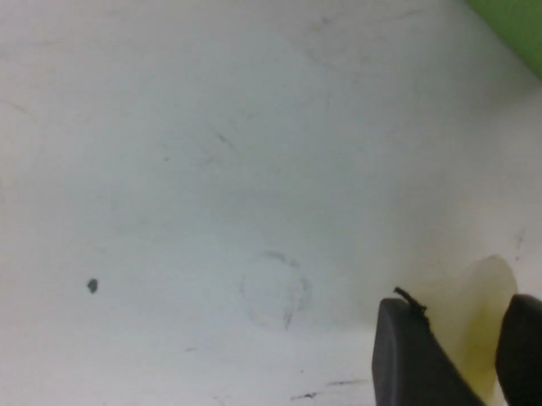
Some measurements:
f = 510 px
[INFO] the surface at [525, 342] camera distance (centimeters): 10.7
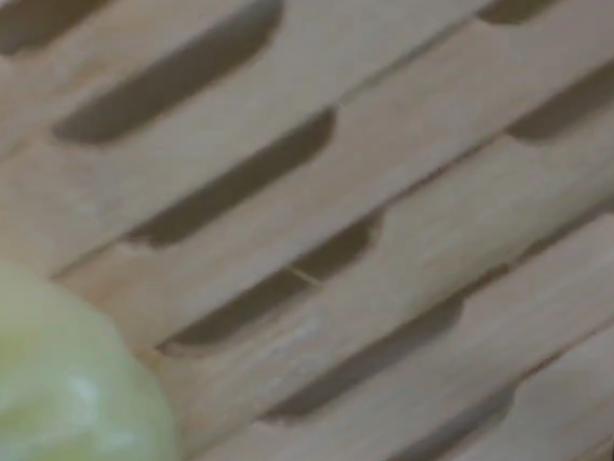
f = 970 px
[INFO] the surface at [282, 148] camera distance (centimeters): 11.7
